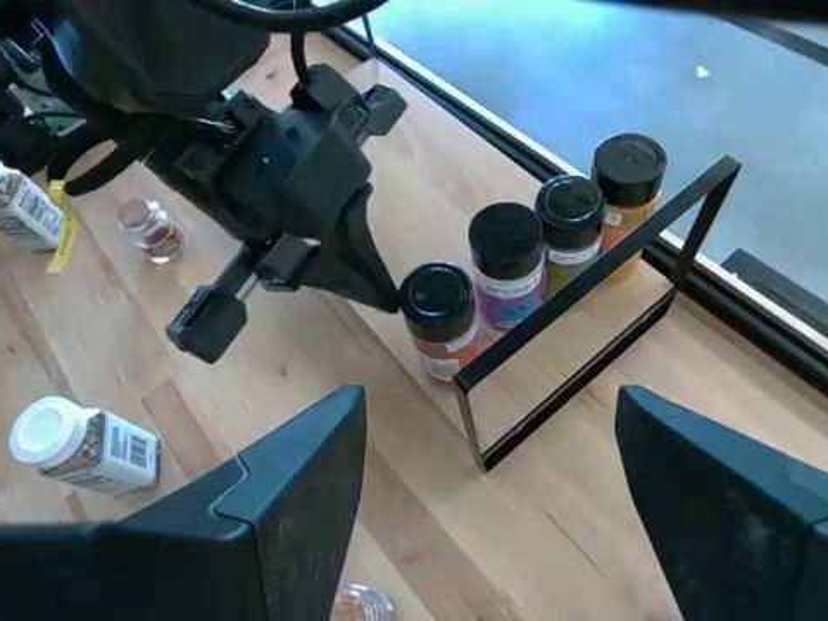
If the black-lidded jar seen at x=437, y=287 is going to bump into the white-lidded jar seen at x=83, y=447 by moving sideways, it has to move which way in the picture, left or right? Return JSON.
Answer:
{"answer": "left"}
To drag the black-lidded jar seen at x=437, y=287 away from the white-lidded jar seen at x=83, y=447, should I pull it rightward in the picture? Return JSON.
Answer:
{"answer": "yes"}
